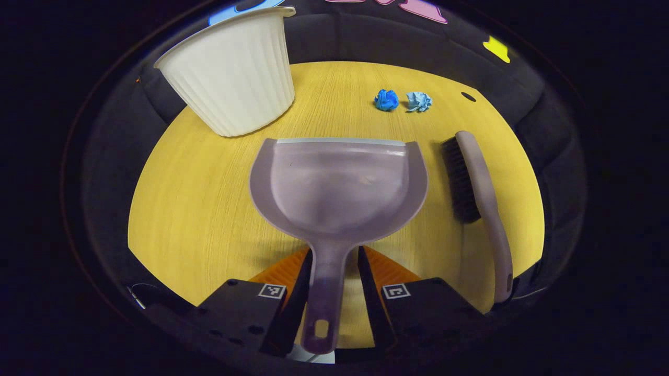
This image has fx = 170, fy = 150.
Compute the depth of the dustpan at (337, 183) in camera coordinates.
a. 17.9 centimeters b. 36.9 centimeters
a
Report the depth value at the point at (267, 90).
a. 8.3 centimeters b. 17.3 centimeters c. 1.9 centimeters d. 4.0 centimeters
b
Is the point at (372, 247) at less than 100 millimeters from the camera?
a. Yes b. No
b
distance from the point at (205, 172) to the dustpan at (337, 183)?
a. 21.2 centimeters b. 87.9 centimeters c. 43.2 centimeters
a
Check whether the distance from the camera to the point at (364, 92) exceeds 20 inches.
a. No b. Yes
a
